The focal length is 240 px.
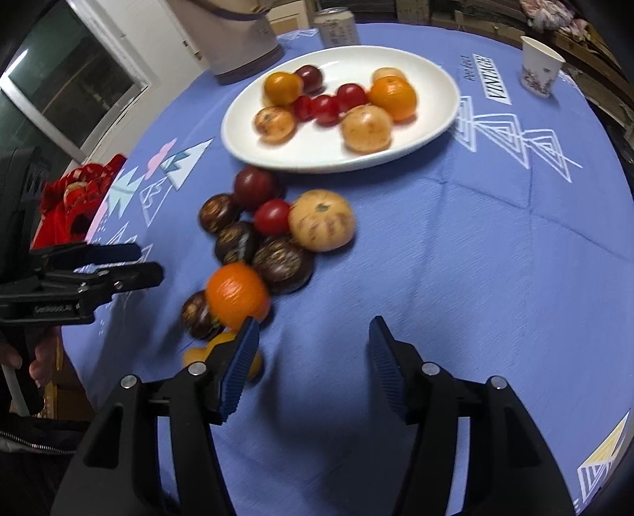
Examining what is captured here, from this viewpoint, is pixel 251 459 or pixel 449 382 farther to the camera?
pixel 251 459

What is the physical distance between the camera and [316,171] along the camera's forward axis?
6.95 inches

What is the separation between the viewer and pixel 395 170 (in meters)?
0.19

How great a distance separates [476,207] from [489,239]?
2.8cm

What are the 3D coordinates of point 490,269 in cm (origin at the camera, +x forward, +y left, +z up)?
(13.7, -12.4, -0.6)

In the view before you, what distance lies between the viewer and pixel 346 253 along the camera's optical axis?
17.3 cm

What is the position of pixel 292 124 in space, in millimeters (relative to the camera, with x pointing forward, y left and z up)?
(211, 20, 134)

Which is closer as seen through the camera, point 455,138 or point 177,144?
point 455,138

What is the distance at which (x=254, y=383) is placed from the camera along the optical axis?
157 millimetres

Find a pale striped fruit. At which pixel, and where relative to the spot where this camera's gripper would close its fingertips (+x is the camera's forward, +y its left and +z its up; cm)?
(321, 220), offset (1.9, -0.4, 6.2)

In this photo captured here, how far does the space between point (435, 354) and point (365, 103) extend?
0.21 m

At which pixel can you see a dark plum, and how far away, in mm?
(255, 187), 180 mm

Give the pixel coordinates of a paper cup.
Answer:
[539,65]

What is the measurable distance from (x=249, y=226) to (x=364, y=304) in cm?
10.3

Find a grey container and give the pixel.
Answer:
(233, 36)

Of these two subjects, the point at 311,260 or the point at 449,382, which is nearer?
the point at 449,382

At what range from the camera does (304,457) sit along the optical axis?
0.13 meters

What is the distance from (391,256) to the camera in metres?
0.16

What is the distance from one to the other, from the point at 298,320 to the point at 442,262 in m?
0.11

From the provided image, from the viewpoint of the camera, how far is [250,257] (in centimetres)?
17.6

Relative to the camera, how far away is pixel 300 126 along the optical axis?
22.9cm

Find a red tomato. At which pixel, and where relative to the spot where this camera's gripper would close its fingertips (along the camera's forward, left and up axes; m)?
[272, 216], offset (0.044, 0.031, 0.069)

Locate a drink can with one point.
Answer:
(336, 24)
